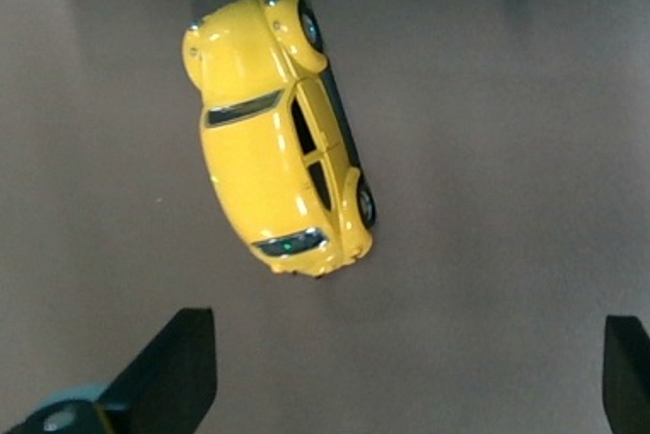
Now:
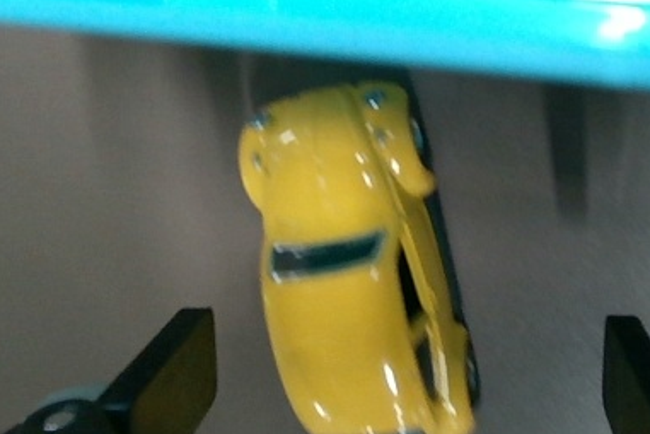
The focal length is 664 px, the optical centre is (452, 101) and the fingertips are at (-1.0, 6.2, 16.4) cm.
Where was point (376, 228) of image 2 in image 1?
[276, 88]
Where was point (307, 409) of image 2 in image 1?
[237, 218]
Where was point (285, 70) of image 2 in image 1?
out of view
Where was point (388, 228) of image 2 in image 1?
[285, 88]
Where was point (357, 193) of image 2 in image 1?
[262, 66]
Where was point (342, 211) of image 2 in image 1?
[252, 79]
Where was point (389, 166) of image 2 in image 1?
[287, 47]
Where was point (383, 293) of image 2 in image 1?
[281, 130]
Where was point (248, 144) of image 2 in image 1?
[188, 42]
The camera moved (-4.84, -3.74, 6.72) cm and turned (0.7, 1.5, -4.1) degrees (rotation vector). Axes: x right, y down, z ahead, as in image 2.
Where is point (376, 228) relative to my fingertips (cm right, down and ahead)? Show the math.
In image 1: (276, 88)
Lens distortion: small
Without the rotation = (276, 88) rotated by (-0.7, -1.5, 4.1) degrees = (258, 83)
Disparity in y = 83 - 228 = -145 px
Pixels from centre = 83 - 101 = -18 px
Depth = (focal length * move down - pixels from centre * move ahead) / disparity = (664 * (-3.74) - (-18) * 6.72) / (-145) = (-2483.36 - (-120.96)) / (-145) = -2362.4 / (-145) = 16.3 cm
Right of the camera = (x - centre x) * depth / focal length = (376 - 452) * 16.3 / 664 = -1.9 cm
Down from the camera = (y - centre y) * depth / focal length = (228 - 101) * 16.3 / 664 = 3.1 cm
Offset = (right, down, depth) - fingertips = (-1.9, 3.1, 16.3) - (-1.0, 6.2, 16.4) = (-0.9, -3.1, -0.1) cm
Would closing now pinch that exact spot? no
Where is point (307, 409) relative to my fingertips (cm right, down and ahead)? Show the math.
In image 1: (237, 218)
Lens distortion: small
Without the rotation = (237, 218) rotated by (-0.7, -1.5, 4.1) degrees = (209, 211)
Disparity in y = 211 - 409 = -198 px
Pixels from centre = 211 - 101 = 110 px
Depth = (focal length * move down - pixels from centre * move ahead) / disparity = (664 * (-3.74) - 110 * 6.72) / (-198) = (-2483.36 - 739.2) / (-198) = -3222.56 / (-198) = 16.3 cm
Right of the camera = (x - centre x) * depth / focal length = (307 - 452) * 16.3 / 664 = -3.6 cm
Down from the camera = (y - centre y) * depth / focal length = (409 - 101) * 16.3 / 664 = 7.6 cm
Offset = (right, down, depth) - fingertips = (-3.6, 7.6, 16.3) - (-1.0, 6.2, 16.4) = (-2.6, 1.4, -0.1) cm
Would closing now pinch that exact spot? maybe
